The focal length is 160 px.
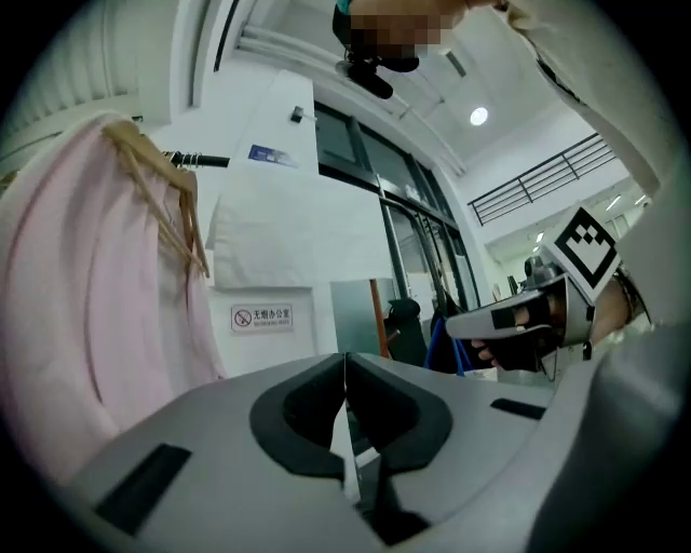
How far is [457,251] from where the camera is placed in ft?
8.915

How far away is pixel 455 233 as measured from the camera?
9.098 ft

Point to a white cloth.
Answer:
[270, 223]

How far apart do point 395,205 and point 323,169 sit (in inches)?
48.90

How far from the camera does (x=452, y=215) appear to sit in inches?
122.32

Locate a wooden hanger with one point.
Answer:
[163, 179]

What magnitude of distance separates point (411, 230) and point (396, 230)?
369mm

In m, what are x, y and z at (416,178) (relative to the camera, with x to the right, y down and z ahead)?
(1.547, -2.024, 3.067)

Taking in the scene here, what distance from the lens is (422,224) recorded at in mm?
2158

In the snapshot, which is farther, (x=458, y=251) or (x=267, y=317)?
(x=458, y=251)

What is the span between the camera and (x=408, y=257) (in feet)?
5.819

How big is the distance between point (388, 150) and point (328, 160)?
7.083 ft

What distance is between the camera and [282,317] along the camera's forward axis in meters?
0.643

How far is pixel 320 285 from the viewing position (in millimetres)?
741

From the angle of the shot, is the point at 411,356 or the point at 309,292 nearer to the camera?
the point at 309,292

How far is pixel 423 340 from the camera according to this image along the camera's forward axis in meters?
1.212

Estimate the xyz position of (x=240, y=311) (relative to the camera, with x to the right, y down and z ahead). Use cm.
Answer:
(-40.3, 15.1, 56.3)

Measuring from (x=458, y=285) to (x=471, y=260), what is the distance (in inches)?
36.35

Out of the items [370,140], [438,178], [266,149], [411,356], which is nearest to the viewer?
[266,149]
